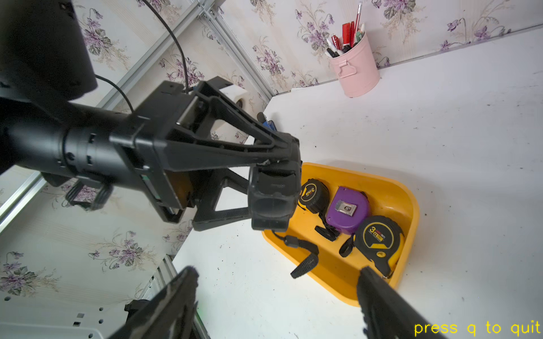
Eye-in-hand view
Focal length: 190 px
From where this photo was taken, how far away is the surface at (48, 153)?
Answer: Approximately 136 millimetres
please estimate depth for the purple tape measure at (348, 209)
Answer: Approximately 315 millimetres
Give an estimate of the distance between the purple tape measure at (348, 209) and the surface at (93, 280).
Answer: Approximately 717 millimetres
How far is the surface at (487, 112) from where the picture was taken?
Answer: Approximately 296 millimetres
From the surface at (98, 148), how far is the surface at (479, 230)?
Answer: Approximately 398 millimetres
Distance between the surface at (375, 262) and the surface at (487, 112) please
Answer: Approximately 283 millimetres
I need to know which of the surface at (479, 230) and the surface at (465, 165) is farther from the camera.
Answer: The surface at (465, 165)
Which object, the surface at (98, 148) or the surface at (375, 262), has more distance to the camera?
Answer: The surface at (375, 262)
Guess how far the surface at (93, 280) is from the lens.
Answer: Approximately 543 millimetres
